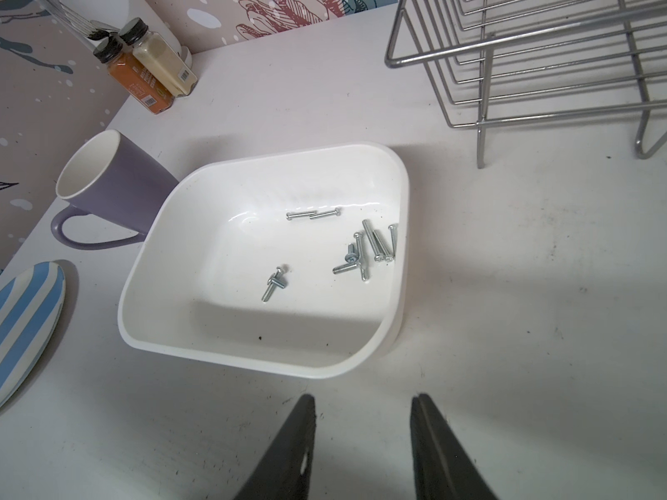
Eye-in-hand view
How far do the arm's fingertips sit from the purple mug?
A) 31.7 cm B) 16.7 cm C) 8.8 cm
A
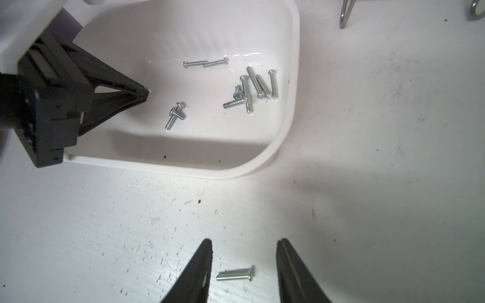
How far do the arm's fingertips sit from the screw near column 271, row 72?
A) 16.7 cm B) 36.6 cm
A
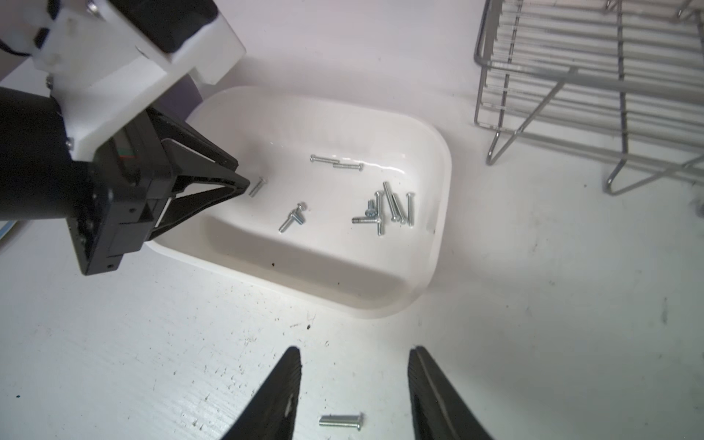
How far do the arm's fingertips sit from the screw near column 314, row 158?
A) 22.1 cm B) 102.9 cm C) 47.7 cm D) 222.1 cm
A
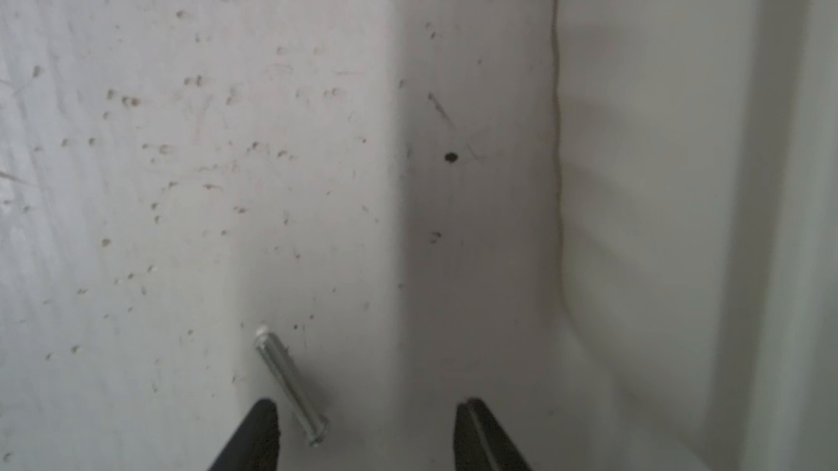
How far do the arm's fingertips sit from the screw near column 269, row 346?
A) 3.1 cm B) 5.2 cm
A
